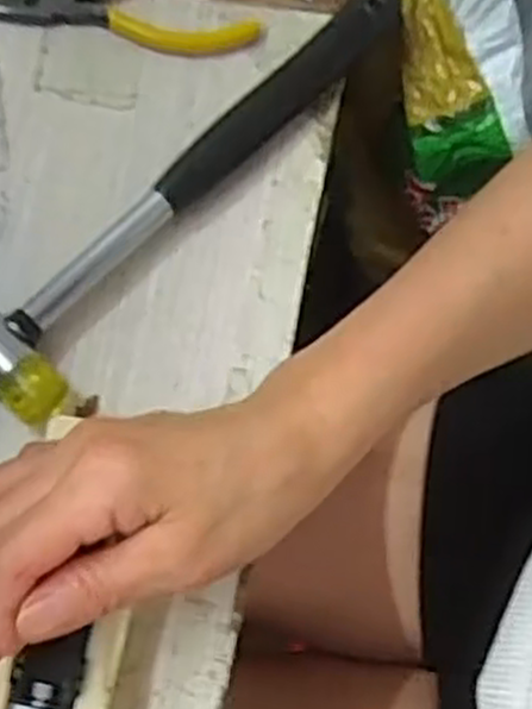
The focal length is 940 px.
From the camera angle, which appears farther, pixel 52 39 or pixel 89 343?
pixel 52 39

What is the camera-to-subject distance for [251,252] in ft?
1.28

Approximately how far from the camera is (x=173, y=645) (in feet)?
1.09

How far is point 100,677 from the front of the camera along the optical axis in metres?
0.31

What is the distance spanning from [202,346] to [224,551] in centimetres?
12.1

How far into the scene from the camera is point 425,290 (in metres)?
0.32

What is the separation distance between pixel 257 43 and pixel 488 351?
174mm

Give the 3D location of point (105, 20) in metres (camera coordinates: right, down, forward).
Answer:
(-0.071, -0.143, 0.421)

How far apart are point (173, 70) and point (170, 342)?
12.3 centimetres

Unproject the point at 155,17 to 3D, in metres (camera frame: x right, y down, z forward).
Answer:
(-0.049, -0.143, 0.420)

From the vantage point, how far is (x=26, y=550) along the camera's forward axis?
265 millimetres

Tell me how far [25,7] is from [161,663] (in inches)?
11.20

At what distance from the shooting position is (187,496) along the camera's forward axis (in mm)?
267

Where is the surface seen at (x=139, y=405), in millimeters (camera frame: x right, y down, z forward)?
(-50, 20, 366)

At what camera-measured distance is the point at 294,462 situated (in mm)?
284

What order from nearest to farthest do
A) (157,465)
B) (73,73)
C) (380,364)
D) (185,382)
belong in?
(157,465)
(380,364)
(185,382)
(73,73)

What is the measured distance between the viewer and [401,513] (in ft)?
1.49

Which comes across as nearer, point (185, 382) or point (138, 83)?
point (185, 382)

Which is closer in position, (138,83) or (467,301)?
(467,301)

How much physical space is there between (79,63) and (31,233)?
0.08 metres

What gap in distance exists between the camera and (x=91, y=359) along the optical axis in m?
0.37

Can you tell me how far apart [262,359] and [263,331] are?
0.01 meters

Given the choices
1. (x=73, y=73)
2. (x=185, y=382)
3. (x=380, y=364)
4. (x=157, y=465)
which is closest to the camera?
(x=157, y=465)
